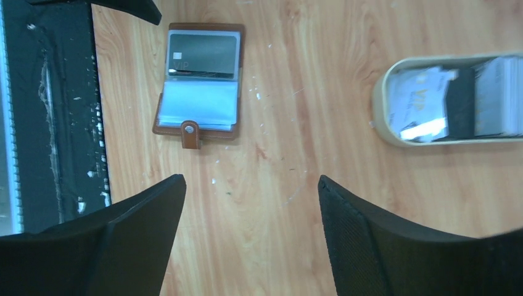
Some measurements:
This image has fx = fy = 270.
### Compared with the card holder at (187, 71), is the brown wallet down or up in the picture?
a. down b. up
a. down

### quick one: does the card holder at (187, 71) have to move left or right to line up with the gripper?
a. left b. right
b. right

### How should the gripper move sideways to line up with the brown wallet: to the left or to the right?
a. right b. left
b. left

